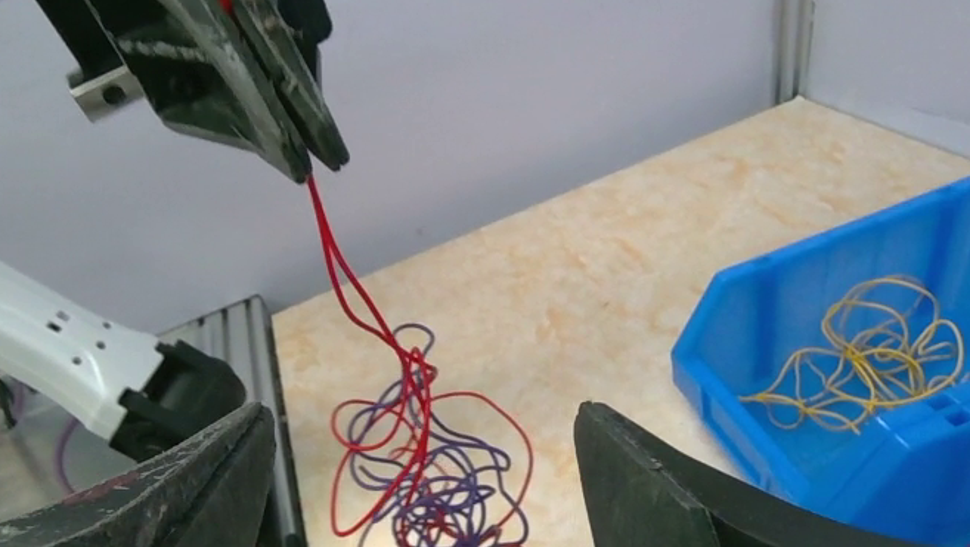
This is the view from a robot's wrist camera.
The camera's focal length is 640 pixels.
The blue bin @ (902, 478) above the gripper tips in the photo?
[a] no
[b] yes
[a]
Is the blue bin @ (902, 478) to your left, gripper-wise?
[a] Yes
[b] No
[b]
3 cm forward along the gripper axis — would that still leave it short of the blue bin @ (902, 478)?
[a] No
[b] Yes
[b]
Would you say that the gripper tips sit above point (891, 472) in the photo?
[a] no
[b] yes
[b]
